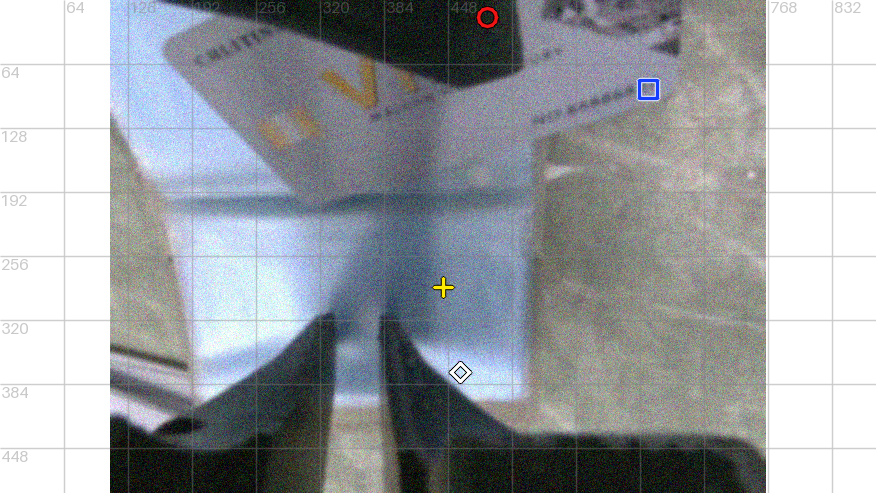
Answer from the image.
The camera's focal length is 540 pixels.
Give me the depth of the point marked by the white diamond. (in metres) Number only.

0.156

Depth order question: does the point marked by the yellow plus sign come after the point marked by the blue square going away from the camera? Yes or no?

Yes

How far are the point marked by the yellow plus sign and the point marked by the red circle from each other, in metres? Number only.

0.076

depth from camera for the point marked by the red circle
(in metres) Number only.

0.085

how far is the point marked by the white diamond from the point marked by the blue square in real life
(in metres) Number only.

0.088

